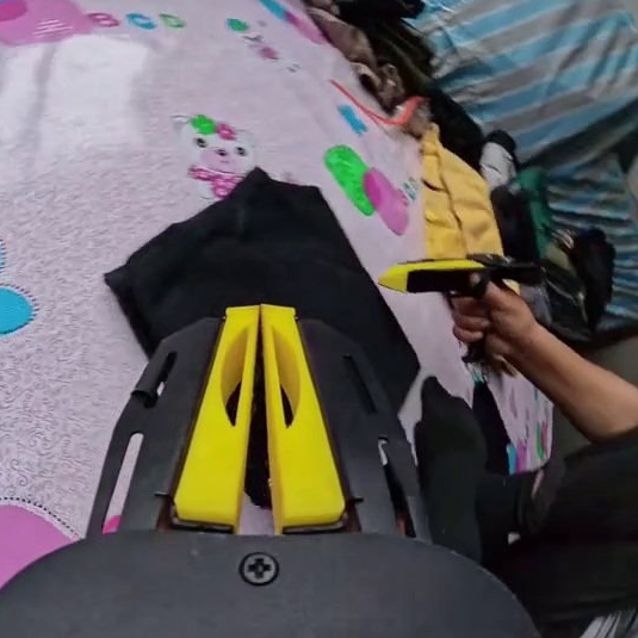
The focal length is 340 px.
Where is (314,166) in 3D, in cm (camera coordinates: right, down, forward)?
(-0.1, -23.6, 49.6)

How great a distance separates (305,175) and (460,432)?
16.11 inches

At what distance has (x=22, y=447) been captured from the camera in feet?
0.513

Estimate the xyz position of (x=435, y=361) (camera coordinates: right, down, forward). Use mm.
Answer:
(212, 76, 596)

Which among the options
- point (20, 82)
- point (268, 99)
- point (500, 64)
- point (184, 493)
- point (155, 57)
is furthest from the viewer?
point (500, 64)

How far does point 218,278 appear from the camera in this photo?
273 millimetres

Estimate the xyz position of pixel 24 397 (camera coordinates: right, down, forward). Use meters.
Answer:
(-0.196, 0.056, 0.167)

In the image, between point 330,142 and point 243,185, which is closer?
point 243,185

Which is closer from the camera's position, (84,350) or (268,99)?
(84,350)

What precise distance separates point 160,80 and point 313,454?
18.04 inches

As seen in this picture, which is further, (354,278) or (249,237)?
(354,278)

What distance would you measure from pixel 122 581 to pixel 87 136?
0.357 metres

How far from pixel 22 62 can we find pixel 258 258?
0.348 metres

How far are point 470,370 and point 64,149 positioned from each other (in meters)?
0.799

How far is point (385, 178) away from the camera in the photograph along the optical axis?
2.234 feet

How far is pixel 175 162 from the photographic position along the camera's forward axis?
31.3 cm

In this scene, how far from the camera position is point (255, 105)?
0.445 metres

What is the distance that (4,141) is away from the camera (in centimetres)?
18.2

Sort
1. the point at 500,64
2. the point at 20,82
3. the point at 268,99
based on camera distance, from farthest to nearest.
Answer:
the point at 500,64 → the point at 268,99 → the point at 20,82

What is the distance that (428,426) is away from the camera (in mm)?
455

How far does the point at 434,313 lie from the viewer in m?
0.648

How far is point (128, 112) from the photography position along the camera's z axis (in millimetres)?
285

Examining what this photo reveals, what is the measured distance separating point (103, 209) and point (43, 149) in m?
0.086
